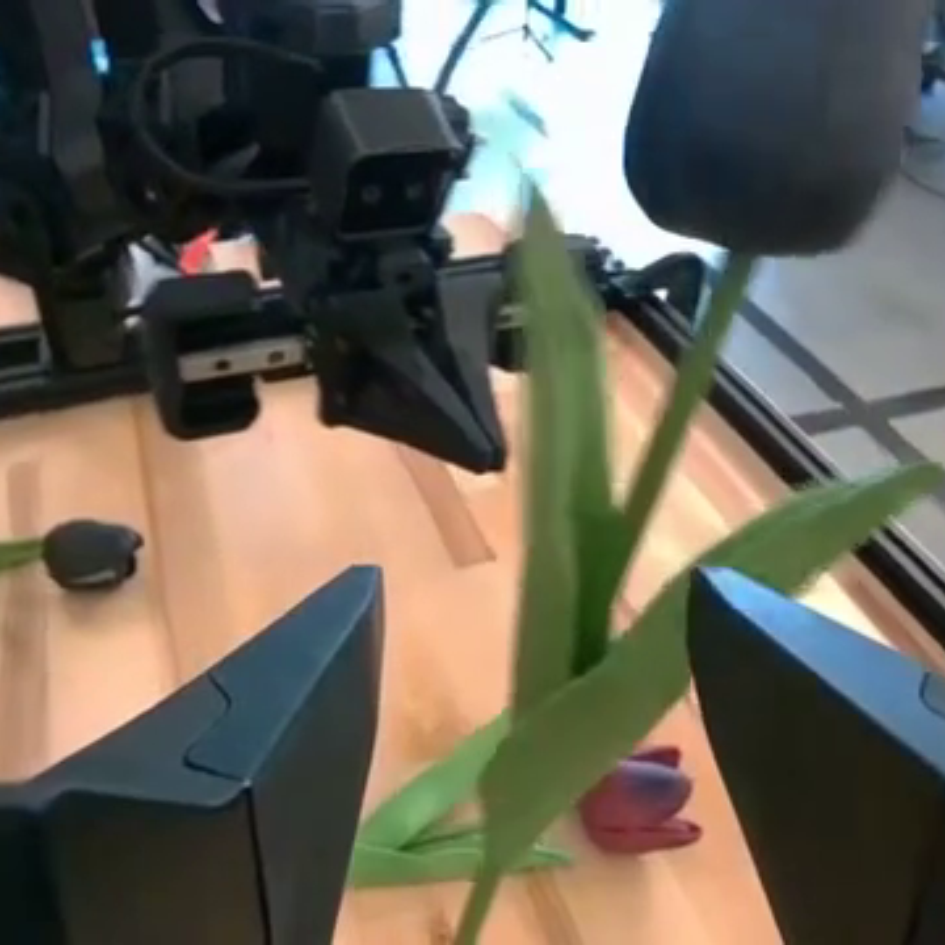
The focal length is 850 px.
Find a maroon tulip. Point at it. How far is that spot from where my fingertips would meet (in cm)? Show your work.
Where the fingertips would meet: at (557, 608), depth ≈ 10.9 cm
Maroon tulip: at (633, 801), depth ≈ 31.6 cm
Forward = object depth − fingertip depth = 31.6 − 10.9 = 20.7 cm
Right of the fingertips ≈ 4.9 cm
Down from the fingertips ≈ 10.8 cm
Straight-line distance = √(forward² + right² + down²) = √(20.7² + 4.9² + 10.8²) = 23.9 cm
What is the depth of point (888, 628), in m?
0.42
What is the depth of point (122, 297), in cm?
49.8
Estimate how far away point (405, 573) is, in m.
0.43
